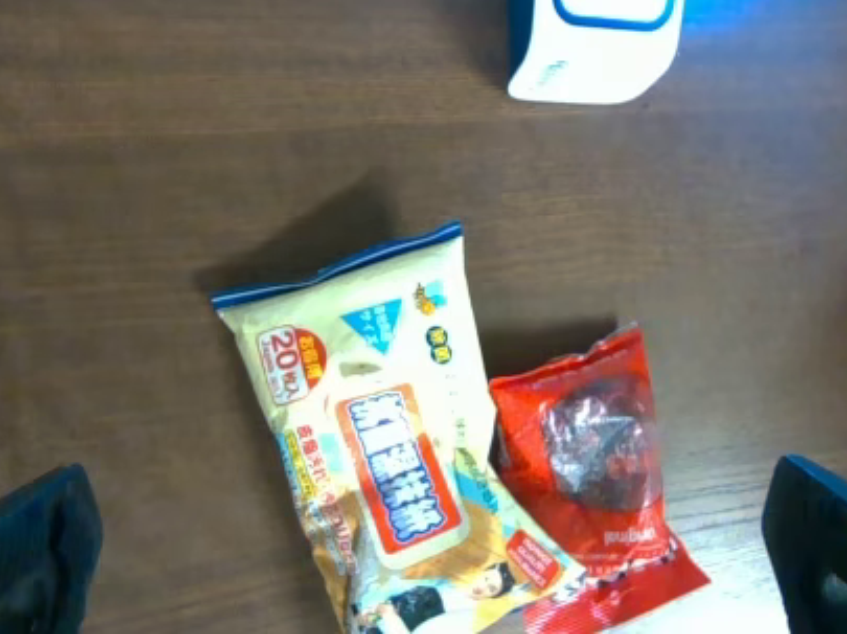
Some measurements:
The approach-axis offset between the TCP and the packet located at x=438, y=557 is 0.169m.
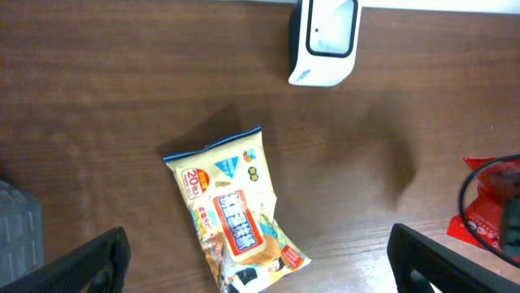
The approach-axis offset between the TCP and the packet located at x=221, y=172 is 0.232m.
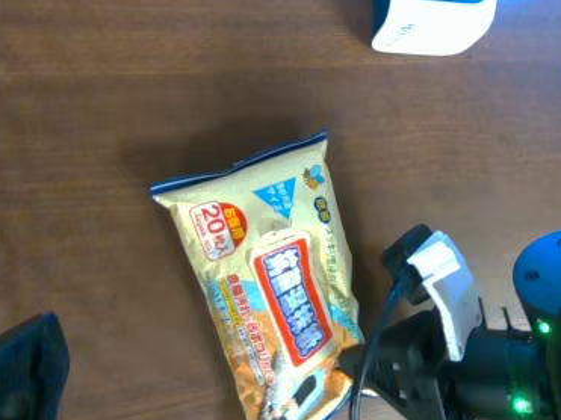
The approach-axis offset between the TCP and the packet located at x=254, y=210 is 0.234m.
